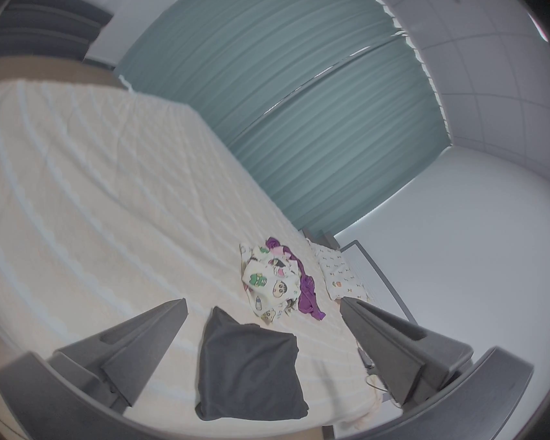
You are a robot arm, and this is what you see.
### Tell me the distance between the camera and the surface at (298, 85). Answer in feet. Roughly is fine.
4ft

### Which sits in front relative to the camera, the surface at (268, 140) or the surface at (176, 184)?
the surface at (176, 184)

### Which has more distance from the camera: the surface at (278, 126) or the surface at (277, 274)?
the surface at (278, 126)

